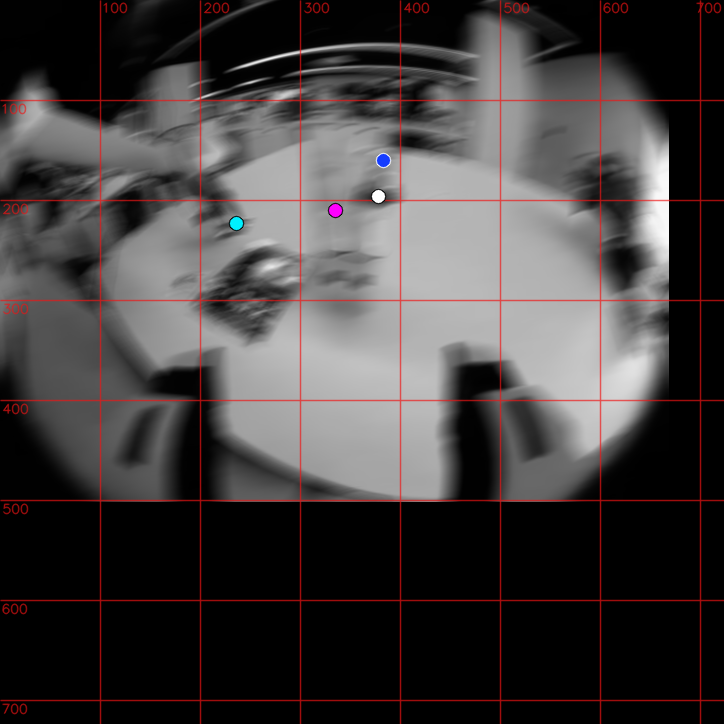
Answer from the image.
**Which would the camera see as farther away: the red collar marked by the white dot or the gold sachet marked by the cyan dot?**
The gold sachet.

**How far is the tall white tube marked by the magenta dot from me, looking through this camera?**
197 mm.

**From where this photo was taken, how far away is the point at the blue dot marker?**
189 mm.

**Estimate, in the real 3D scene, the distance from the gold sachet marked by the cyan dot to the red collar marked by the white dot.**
321 mm.

